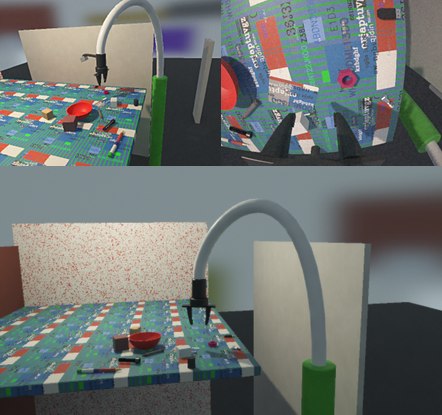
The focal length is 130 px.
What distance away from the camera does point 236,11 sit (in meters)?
0.151

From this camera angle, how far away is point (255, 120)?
0.256 m

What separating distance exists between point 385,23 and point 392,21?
13 mm

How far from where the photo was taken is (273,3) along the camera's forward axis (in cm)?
15.3

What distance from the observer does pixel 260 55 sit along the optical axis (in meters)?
0.189

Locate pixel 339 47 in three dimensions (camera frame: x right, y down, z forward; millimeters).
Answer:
(12, -52, 189)

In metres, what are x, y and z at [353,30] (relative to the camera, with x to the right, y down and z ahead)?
(0.031, -0.074, 0.178)

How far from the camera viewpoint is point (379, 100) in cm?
23.9

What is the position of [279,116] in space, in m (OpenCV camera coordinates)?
(-0.104, 0.070, 0.250)

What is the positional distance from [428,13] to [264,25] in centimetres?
59.2

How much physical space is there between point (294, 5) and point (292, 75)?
0.352ft

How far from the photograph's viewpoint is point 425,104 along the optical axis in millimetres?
1426

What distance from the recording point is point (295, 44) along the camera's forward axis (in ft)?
0.606

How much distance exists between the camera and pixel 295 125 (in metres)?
0.223

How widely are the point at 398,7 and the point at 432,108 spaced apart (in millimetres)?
1930

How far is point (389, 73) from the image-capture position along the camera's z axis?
0.213 meters
